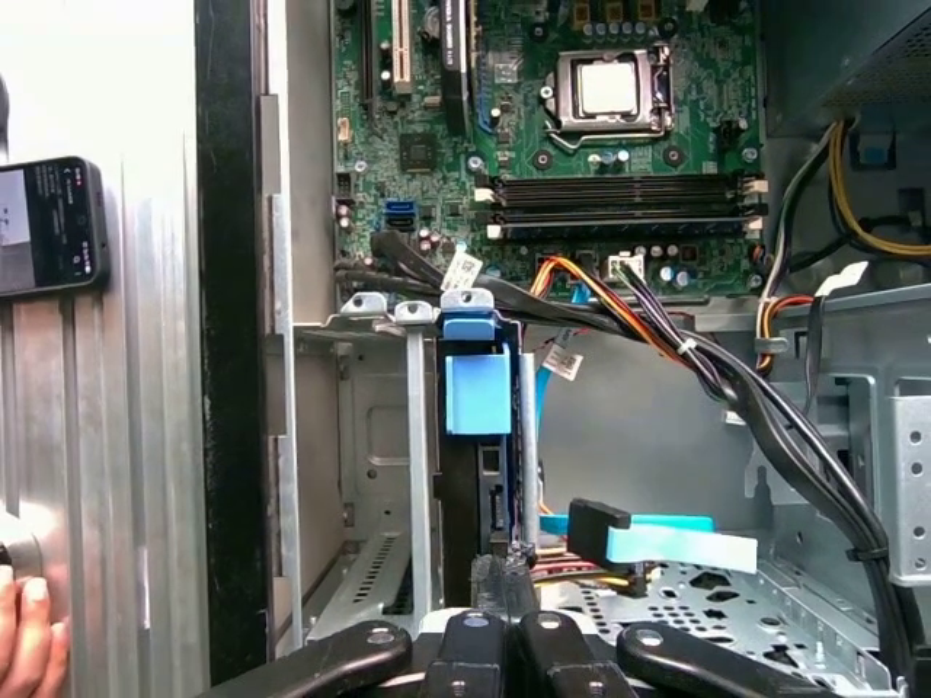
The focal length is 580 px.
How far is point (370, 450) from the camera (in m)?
0.343
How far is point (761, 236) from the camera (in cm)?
32.7
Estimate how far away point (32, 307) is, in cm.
35.2
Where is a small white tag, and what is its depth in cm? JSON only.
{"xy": [461, 269], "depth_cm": 25.7}
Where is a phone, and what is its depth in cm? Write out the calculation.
Pixel: (45, 226)
Opposite edges: (41, 160), (57, 289)
Apparent size = √((57 - 41)² + (289 - 160)²) = 130 px
Real size ≈ 7.8 cm
Distance = focal length × real size / apparent size = 580 × 7.8 / 130 = 34.8 cm
